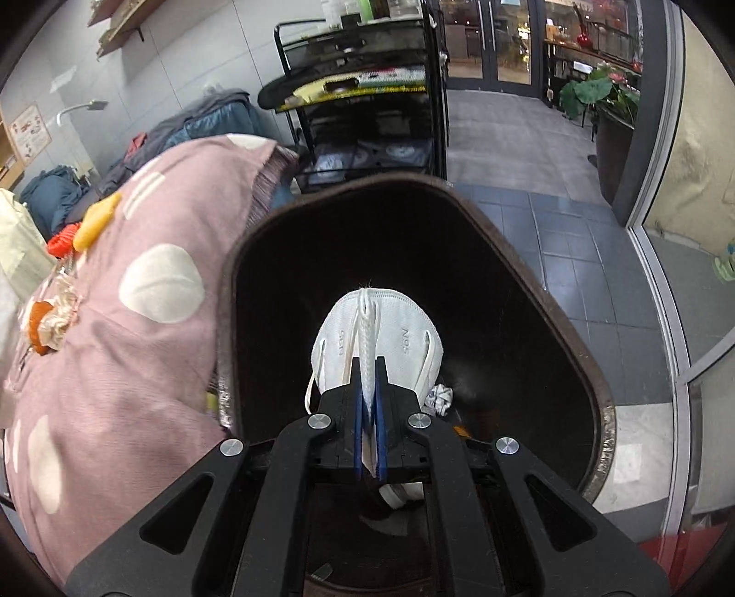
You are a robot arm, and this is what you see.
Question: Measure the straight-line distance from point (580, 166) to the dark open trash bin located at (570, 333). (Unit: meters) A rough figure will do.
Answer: Looks like 2.25m.

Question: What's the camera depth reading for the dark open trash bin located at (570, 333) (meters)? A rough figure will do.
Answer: It's about 0.13m away.

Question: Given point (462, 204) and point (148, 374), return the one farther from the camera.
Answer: Point (462, 204), it's more distant.

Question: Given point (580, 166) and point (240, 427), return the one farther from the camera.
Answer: Looks like point (580, 166).

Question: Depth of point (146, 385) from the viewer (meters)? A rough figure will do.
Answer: Maybe 0.10m.

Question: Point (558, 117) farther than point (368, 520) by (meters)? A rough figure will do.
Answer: Roughly 1.87m farther from the camera.

